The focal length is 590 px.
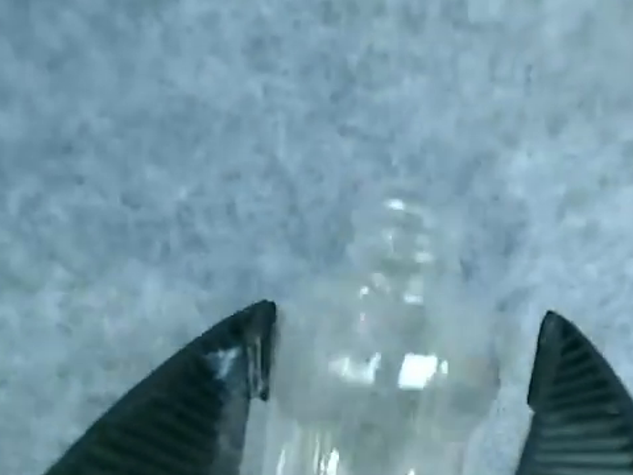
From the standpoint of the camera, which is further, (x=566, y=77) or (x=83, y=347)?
(x=83, y=347)

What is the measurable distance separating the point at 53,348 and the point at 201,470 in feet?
0.217

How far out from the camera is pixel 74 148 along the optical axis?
0.382 ft

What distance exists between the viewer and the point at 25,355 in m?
0.137

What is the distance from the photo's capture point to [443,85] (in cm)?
10.9

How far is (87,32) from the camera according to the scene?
0.353 ft

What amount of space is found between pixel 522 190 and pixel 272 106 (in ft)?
0.170

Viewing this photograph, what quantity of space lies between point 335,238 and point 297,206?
0.41 inches

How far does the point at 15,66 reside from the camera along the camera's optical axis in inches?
4.35

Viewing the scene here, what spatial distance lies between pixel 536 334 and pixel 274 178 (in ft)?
0.217

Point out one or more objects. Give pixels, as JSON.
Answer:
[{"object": "uncapped clear bottle", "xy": [391, 355]}]

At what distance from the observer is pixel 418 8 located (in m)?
0.104

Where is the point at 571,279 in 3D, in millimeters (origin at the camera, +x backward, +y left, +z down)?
(-124, -53, 9)

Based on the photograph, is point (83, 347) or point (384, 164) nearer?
point (384, 164)

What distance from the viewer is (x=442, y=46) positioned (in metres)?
0.106

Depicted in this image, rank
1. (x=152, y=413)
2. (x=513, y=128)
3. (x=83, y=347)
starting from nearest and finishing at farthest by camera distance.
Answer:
(x=152, y=413) → (x=513, y=128) → (x=83, y=347)

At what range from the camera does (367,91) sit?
0.360ft

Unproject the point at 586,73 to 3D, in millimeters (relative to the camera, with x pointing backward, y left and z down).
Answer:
(-107, -49, -30)
